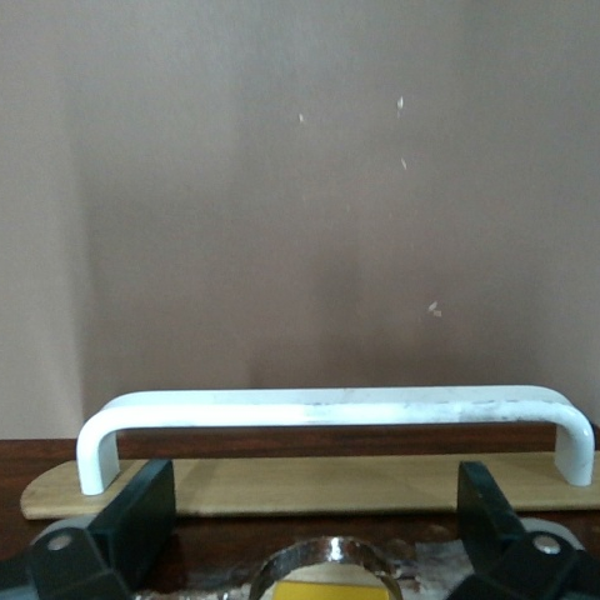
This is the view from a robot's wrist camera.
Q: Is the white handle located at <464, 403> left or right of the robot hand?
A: Right
